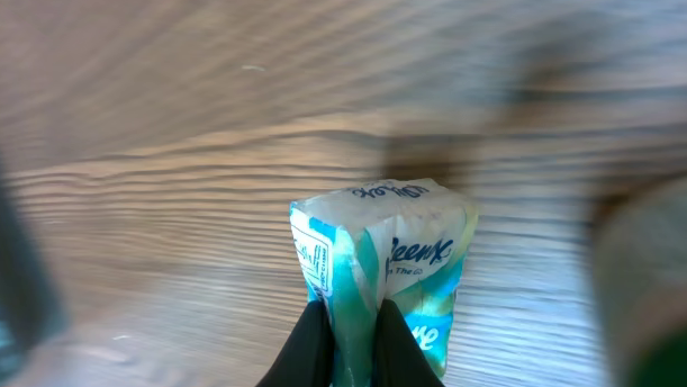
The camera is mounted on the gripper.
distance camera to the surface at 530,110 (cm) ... 11.5
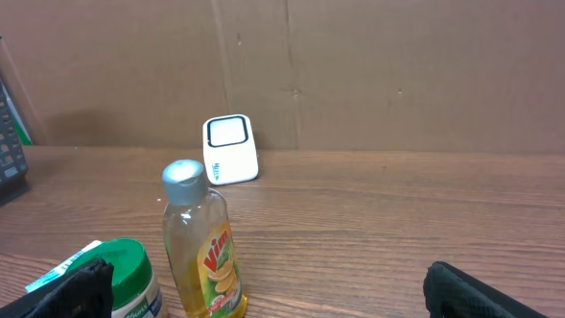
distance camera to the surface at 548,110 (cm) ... 51.2
